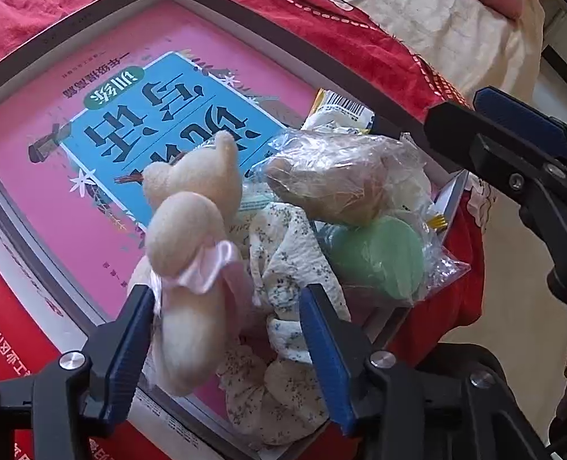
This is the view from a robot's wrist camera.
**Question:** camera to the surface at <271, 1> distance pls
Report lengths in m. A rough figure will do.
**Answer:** Approximately 0.28 meters

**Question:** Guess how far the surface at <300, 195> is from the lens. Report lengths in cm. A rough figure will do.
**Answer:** Approximately 15 centimeters

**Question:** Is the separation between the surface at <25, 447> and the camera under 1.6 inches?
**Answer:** No

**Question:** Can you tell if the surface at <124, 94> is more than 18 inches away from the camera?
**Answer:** No

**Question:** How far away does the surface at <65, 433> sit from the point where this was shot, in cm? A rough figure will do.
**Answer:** Approximately 5 centimeters

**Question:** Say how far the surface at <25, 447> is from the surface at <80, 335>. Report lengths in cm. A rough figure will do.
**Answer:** Approximately 6 centimeters

